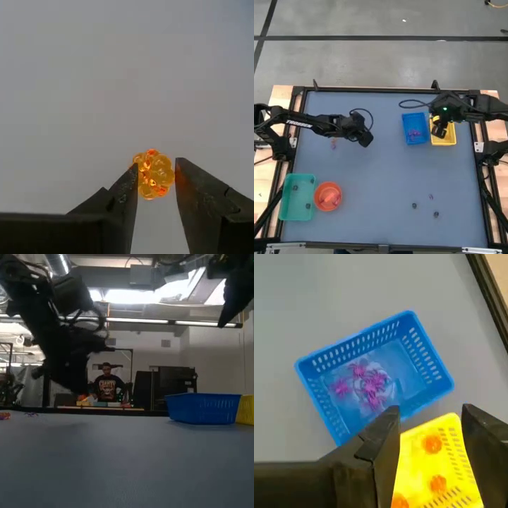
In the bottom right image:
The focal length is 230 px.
- What's the sideways correction so the jaws line up with the yellow tray at (429, 465) in centimetres? No need to be exact. Say it as you would aloud.
- right by two centimetres
- Relative to the hand, does the blue tray at (374, 377) fall on the left or right?
- left
- From this vantage point, how far off is the yellow tray at (429, 465) in centimetres? No need to be exact. Say it as you would aloud.
- thirty-one centimetres
- Forward distance along the approach axis, fingertips to the blue tray at (374, 377) in centimetres? No need to be exact. Say it as you would aloud.
- twenty centimetres
